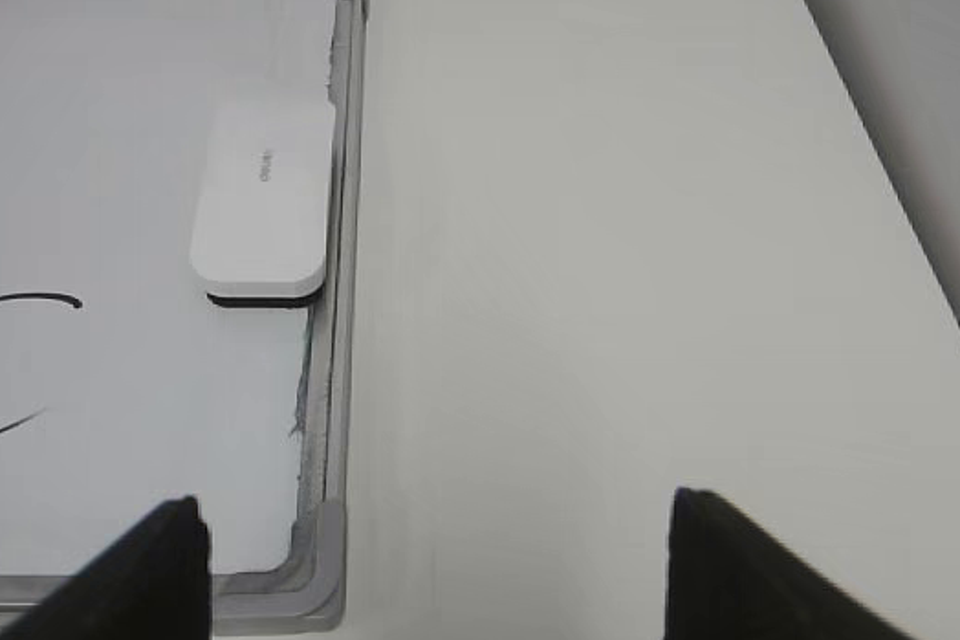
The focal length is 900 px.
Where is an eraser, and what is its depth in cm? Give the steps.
Location: (261, 200)
Edge pixels: (199, 189), (331, 195)
Apparent span = sqrt((331 - 199)**2 + (195 - 189)**2) = 132 px
True span ~ 6.4 cm
Distance = focal length * true span / apparent span = 900 * 6.4 / 132 = 43.6 cm
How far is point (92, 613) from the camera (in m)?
0.087
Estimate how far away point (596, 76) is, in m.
0.554
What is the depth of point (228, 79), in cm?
52.6
